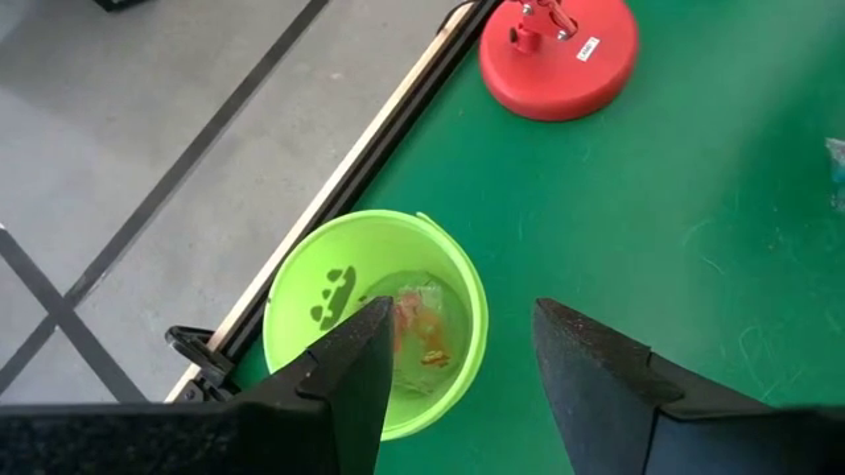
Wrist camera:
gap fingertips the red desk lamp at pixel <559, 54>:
0.36 meters
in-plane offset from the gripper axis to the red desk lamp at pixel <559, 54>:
right by 0.11 meters / up by 0.08 meters
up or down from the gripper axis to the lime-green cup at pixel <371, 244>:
down
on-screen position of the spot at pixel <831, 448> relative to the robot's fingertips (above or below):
below
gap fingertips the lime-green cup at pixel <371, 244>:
0.24 meters
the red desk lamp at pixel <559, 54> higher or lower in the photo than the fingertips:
higher
